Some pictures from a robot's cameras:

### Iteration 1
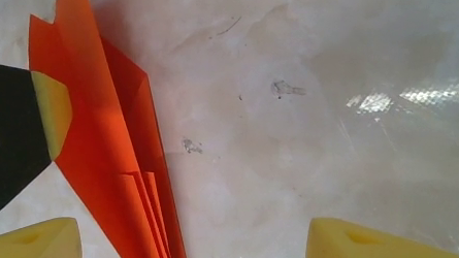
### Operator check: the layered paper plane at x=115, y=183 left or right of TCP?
left


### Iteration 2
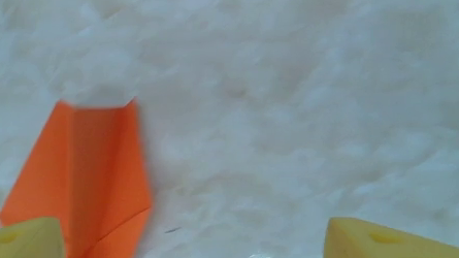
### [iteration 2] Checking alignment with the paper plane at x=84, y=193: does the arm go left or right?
left

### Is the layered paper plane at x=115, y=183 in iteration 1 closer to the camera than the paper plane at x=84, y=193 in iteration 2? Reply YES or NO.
YES

